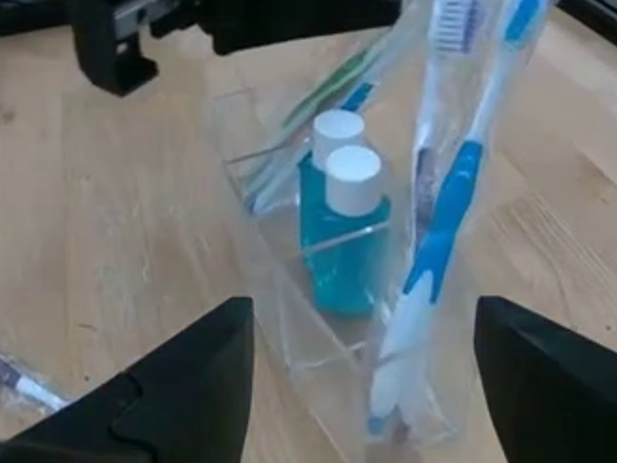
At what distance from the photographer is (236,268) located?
34.1cm

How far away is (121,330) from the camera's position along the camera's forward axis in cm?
31.4

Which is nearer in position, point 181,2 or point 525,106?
point 181,2

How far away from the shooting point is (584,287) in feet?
1.048

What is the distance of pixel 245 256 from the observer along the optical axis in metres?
0.346

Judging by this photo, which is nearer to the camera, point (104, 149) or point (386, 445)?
point (386, 445)

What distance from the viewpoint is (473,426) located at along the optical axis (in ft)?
0.878

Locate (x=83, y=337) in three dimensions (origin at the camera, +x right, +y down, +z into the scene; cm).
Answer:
(-11.5, 5.4, 31.1)

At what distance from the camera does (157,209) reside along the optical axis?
0.379 meters

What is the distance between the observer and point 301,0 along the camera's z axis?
25.3 centimetres

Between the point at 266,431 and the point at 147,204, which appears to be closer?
the point at 266,431

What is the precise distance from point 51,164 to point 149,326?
0.558 feet

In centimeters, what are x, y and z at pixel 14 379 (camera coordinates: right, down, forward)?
(-14.1, 7.1, 29.0)

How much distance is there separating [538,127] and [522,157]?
1.52 inches

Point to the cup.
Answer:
(332, 317)

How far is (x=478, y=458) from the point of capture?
0.257 m

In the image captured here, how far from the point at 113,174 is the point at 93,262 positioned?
0.081 m

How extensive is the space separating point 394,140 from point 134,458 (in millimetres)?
380
